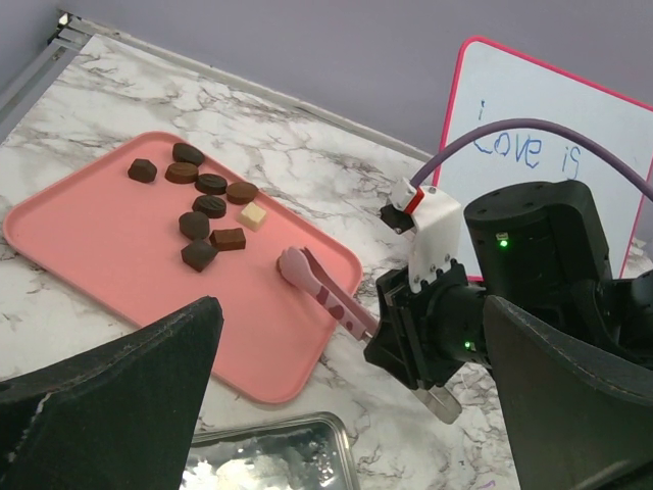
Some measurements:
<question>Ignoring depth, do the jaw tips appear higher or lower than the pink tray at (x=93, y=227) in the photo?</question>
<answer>lower</answer>
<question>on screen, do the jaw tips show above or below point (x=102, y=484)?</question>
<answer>above</answer>
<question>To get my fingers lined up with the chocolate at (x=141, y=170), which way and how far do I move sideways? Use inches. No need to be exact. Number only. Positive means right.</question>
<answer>-9</answer>
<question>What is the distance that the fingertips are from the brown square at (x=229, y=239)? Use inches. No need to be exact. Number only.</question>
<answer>14</answer>
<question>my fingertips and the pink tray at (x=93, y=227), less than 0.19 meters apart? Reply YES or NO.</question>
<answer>NO</answer>
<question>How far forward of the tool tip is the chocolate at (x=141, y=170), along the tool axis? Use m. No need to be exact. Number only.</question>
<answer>0.29</answer>
